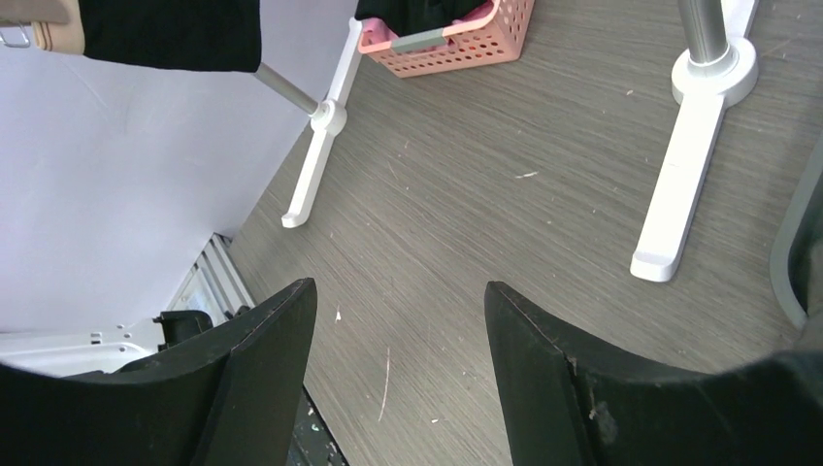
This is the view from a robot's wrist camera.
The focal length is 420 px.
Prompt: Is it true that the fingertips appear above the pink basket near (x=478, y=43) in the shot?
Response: No.

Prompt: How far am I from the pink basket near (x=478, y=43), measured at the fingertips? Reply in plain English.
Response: 0.420 metres.

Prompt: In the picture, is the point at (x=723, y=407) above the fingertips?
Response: No.

